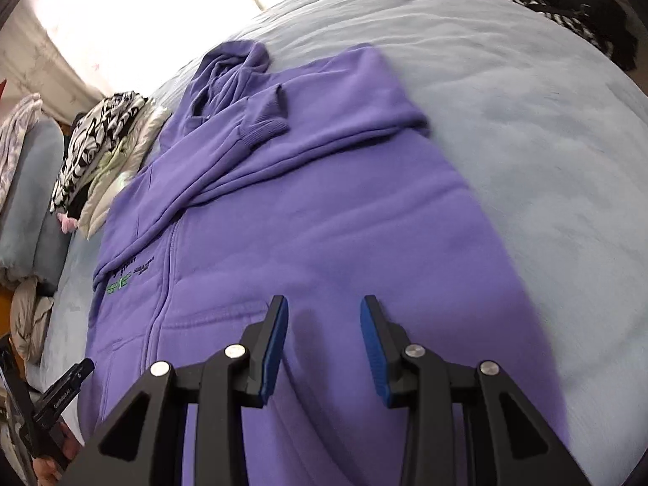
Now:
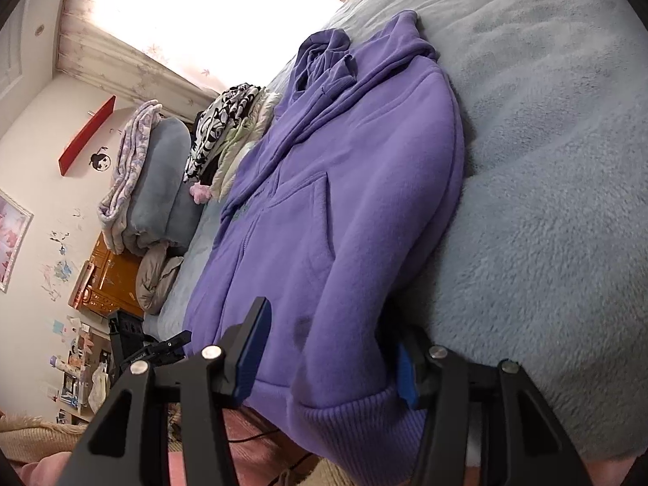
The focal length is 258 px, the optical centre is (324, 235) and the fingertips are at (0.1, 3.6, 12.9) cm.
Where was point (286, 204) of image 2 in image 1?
[202, 336]
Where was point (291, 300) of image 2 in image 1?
out of view
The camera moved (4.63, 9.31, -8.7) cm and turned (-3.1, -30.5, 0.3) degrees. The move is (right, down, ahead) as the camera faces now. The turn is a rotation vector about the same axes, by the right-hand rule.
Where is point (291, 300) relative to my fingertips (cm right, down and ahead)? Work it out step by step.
In image 1: out of view, so can't triangulate
Depth by eye: about 14.3 cm
Right of the camera = (x - centre x) * depth / focal length = (291 - 324) * 14.3 / 258 = -1.8 cm
Down from the camera = (y - centre y) * depth / focal length = (300 - 235) * 14.3 / 258 = 3.6 cm
From the fingertips = (right, down, depth) - fingertips = (-1.8, 3.6, 14.3) - (0.1, 3.6, 12.9) = (-1.9, 0.0, 1.4) cm
Between the fingers? maybe
